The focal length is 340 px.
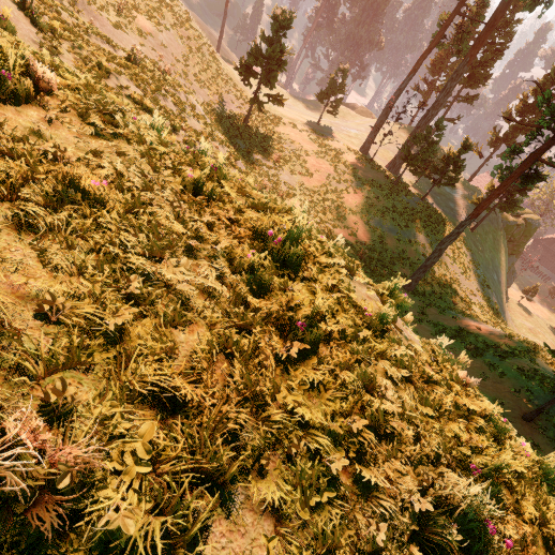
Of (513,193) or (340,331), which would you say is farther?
(513,193)

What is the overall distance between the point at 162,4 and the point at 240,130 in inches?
425

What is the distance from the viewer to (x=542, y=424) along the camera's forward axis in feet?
49.1

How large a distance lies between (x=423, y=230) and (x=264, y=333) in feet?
104

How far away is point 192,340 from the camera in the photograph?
2.17 metres

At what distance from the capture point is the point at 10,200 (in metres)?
2.07

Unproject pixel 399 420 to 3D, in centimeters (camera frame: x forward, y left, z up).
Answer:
(313, -111, -132)

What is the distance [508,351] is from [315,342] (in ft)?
69.9

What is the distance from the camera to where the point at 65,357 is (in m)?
1.46

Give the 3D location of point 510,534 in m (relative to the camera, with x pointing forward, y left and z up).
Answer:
(3.05, -2.08, -2.30)

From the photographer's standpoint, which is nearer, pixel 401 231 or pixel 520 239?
pixel 401 231

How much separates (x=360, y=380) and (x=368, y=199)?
96.8ft

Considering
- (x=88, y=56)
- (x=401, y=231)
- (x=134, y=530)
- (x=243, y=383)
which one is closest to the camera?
(x=134, y=530)

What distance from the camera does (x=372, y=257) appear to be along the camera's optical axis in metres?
26.4

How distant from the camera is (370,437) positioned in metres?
2.52

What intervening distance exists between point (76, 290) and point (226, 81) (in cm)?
3665

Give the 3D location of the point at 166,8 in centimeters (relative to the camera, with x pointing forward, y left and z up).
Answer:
(2855, 895, 2136)

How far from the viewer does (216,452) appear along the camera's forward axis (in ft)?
5.76

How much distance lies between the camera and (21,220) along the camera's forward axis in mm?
2008

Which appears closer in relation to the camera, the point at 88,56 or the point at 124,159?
the point at 124,159

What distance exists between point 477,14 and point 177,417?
42229 millimetres

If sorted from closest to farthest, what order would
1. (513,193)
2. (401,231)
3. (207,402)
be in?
(207,402) < (401,231) < (513,193)

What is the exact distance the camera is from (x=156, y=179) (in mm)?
3425
